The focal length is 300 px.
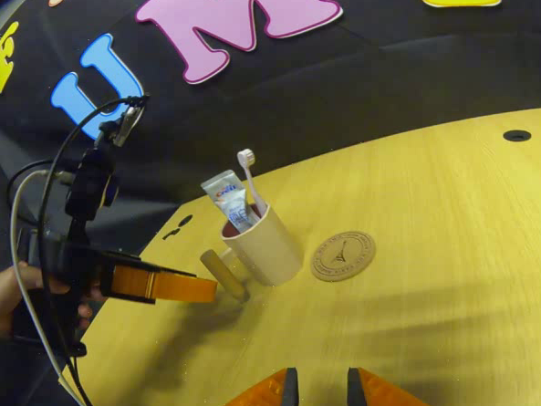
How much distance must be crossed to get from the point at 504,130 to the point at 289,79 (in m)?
0.441

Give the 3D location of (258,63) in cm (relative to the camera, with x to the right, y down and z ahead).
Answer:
(-3.4, -33.0, 54.6)

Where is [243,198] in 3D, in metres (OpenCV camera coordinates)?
(-0.035, -0.007, 0.371)

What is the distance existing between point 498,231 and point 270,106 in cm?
52.5

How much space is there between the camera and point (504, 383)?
0.397 feet

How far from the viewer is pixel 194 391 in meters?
0.275

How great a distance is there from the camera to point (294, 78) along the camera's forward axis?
1.836 feet

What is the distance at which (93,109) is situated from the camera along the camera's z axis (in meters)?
0.672

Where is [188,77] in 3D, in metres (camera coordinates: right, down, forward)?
(-0.190, -0.325, 0.588)

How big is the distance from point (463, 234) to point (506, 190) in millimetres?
110

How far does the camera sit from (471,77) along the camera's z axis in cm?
44.1

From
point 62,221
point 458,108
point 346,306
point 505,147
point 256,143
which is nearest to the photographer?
point 346,306

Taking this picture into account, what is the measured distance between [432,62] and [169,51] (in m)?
0.541

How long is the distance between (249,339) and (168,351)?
0.510 feet

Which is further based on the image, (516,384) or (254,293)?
(254,293)

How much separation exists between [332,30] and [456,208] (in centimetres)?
42.8

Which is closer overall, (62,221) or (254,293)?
(254,293)

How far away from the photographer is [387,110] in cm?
56.6

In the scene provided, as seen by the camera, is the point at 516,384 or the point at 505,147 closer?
the point at 516,384

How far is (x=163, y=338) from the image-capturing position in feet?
1.313

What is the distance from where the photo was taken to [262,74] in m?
0.565

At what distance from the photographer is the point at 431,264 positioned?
0.271m

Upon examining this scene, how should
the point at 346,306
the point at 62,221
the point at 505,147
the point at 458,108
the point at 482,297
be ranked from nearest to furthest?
the point at 482,297, the point at 346,306, the point at 505,147, the point at 458,108, the point at 62,221
